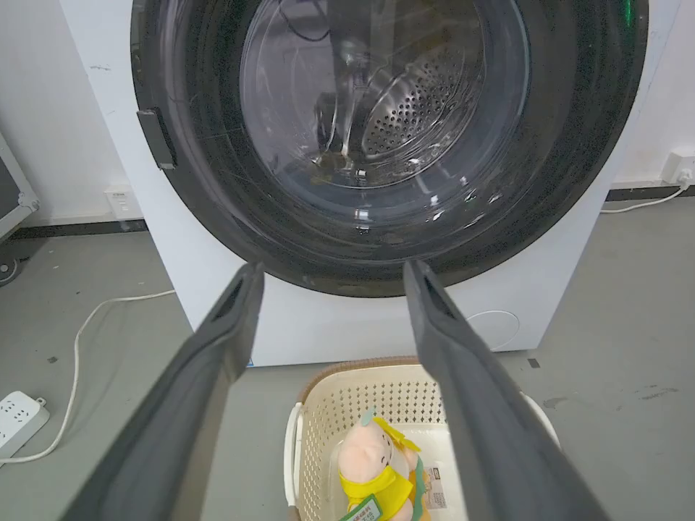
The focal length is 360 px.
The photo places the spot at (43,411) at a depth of 0.611 metres.
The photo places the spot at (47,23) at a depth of 0.733 metres.
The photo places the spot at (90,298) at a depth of 0.864 metres.
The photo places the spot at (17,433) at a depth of 0.572 metres.
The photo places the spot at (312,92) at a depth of 0.392 metres.
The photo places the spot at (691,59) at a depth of 0.831 metres.
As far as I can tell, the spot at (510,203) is 0.411 metres from the camera.
